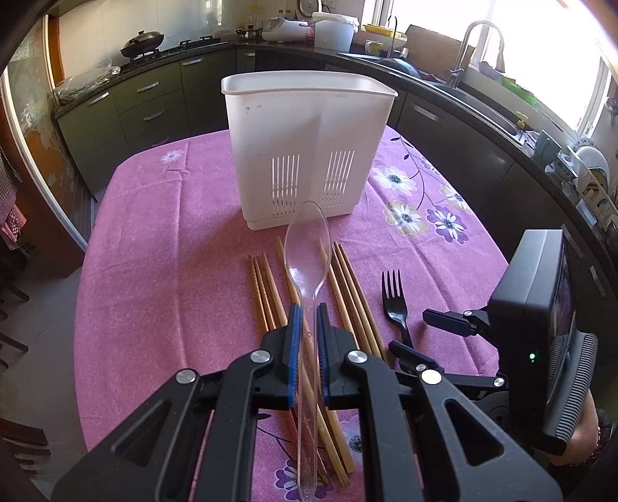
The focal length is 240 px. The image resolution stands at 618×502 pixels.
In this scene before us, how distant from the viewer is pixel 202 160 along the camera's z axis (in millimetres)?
332

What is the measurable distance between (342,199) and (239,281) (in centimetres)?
13.9

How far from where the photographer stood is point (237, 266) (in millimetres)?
231

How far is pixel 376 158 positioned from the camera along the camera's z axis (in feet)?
1.216

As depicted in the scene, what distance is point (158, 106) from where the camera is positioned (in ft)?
3.594

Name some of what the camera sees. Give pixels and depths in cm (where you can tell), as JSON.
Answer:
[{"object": "clear plastic spoon", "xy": [307, 246]}, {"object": "white slotted utensil holder", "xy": [304, 146], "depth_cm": 18.3}, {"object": "counter", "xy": [483, 127], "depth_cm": 45.5}, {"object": "stove", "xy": [187, 46]}]

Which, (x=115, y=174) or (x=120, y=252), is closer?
(x=120, y=252)

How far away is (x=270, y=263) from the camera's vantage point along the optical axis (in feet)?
0.778

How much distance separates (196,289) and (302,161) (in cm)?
15.5

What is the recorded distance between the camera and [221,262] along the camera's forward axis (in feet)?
0.762

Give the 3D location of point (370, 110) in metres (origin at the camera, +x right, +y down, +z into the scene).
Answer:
(0.052, -0.117, 0.165)

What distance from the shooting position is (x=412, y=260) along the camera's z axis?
0.254 metres

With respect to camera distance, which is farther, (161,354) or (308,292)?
(161,354)

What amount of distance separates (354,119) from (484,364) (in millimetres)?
279

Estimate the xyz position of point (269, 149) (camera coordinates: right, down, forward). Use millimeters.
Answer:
(-29, -82, 175)

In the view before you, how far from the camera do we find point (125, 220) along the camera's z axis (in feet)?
0.828

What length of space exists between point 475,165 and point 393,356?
657mm

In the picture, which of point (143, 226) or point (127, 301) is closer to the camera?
point (127, 301)
